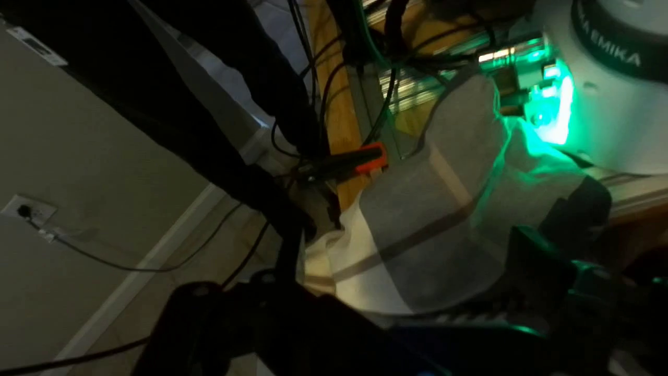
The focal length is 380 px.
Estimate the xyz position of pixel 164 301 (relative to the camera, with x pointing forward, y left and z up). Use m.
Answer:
(1.509, 0.676, -0.438)

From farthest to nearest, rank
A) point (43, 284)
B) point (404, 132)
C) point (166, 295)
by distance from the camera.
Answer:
point (166, 295), point (43, 284), point (404, 132)

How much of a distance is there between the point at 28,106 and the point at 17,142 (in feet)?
0.338

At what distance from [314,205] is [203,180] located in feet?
1.499

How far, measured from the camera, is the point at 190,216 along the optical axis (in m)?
1.521

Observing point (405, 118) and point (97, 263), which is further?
point (97, 263)

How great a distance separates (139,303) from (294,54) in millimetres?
1228

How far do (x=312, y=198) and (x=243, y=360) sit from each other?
1.940 ft

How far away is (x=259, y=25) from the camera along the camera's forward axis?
92.2 centimetres

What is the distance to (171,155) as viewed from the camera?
1.332 meters

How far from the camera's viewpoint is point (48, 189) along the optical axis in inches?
43.91

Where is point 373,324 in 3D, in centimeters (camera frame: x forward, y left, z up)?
(8.8, -0.8, -3.1)

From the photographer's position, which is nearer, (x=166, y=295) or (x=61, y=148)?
(x=61, y=148)

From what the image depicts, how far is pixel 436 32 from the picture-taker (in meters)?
0.502

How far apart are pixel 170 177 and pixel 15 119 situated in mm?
475

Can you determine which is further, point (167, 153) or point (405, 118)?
point (167, 153)

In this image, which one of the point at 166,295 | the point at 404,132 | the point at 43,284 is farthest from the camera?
the point at 166,295

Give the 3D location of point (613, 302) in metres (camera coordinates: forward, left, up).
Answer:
(0.099, -0.072, -0.029)

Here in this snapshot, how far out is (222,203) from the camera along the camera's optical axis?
1.587m

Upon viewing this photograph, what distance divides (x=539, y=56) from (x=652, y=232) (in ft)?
0.662

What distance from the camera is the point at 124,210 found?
131.9cm

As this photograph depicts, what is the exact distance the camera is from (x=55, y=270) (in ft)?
4.163

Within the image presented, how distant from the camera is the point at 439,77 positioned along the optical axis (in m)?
0.383
